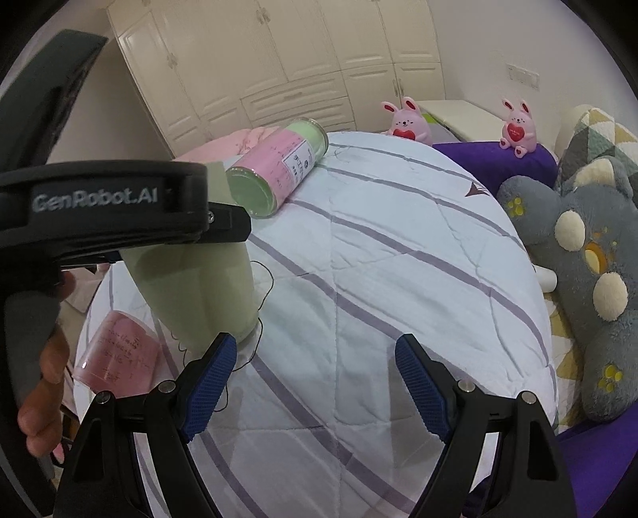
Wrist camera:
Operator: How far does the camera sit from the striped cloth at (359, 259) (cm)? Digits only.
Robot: 17.7
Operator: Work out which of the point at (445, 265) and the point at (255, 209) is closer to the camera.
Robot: point at (445, 265)
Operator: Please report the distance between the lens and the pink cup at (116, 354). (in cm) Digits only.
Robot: 12.2
